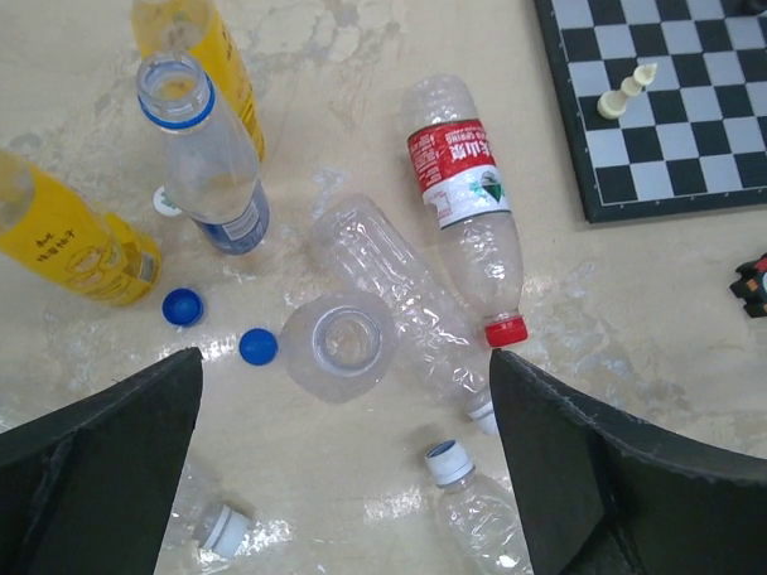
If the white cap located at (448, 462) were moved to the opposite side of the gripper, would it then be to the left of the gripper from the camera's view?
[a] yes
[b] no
a
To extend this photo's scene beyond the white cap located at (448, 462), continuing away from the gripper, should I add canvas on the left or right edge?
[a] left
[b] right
b
